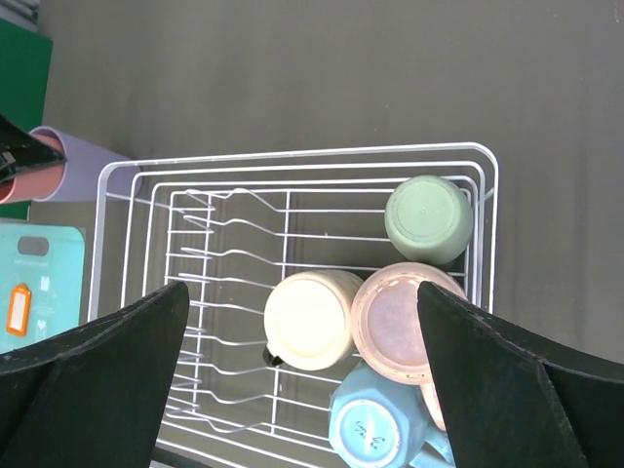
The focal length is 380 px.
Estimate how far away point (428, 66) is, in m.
0.406
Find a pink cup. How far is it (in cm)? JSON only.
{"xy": [402, 321], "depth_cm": 26.5}
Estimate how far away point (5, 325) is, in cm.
65.1
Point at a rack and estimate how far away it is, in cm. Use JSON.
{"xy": [292, 157], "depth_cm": 46.0}
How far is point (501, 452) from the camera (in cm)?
8.4
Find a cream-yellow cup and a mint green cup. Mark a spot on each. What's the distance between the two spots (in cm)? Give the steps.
Cream-yellow cup: at (308, 319), depth ≈ 32.0 cm
Mint green cup: at (429, 216), depth ≈ 27.4 cm
Gap across the image ≈ 12.0 cm
Depth gap = 32.0 - 27.4 = 4.6 cm
Total distance = √(gap across the image² + depth gap²) = √(12.0² + 4.6²) = 12.9 cm
